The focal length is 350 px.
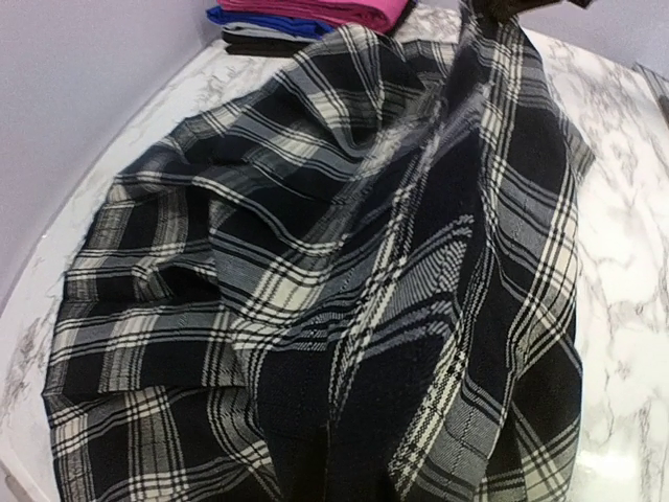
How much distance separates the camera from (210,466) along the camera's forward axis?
180mm

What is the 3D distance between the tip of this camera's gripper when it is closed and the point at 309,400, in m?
0.06

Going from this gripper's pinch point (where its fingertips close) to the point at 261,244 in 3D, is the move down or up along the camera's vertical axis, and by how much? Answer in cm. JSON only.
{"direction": "up", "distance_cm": 6.2}

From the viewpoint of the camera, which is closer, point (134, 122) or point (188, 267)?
point (188, 267)

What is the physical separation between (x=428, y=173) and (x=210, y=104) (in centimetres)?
29.8

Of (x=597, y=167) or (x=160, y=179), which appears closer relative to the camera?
(x=160, y=179)

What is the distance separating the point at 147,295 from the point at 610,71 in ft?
2.29

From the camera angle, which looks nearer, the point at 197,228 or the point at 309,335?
the point at 309,335

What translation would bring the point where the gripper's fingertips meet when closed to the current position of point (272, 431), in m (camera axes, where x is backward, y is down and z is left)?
(-0.055, 0.027, 0.033)

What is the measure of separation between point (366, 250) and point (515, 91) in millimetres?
168

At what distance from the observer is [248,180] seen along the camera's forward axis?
9.30 inches

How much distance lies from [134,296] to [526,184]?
28.7 centimetres

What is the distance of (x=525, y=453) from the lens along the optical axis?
159 millimetres

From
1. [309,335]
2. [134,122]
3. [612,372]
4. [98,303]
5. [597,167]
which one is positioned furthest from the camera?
[134,122]

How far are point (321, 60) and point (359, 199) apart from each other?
158 millimetres

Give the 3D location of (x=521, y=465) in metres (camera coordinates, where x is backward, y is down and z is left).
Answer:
(-0.157, 0.116, -0.101)

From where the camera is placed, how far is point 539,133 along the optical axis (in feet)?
0.68

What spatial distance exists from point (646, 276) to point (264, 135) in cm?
36.4

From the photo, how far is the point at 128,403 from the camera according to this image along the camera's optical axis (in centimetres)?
20.0

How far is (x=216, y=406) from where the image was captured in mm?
200

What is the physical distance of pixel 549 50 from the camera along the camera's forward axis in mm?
422

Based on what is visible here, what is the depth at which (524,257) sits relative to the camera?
18.1 centimetres

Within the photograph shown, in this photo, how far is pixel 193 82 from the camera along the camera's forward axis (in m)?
0.40

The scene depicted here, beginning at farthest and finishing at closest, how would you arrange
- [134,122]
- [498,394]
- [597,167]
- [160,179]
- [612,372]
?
[134,122] → [597,167] → [160,179] → [612,372] → [498,394]

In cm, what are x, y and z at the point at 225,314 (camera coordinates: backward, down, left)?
(-20.3, 3.4, 7.0)

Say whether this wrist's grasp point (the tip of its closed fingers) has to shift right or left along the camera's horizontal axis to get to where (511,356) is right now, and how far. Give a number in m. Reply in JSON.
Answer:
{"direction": "right", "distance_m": 0.087}

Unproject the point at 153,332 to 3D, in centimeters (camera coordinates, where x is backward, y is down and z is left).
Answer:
(-20.7, 4.9, 12.4)
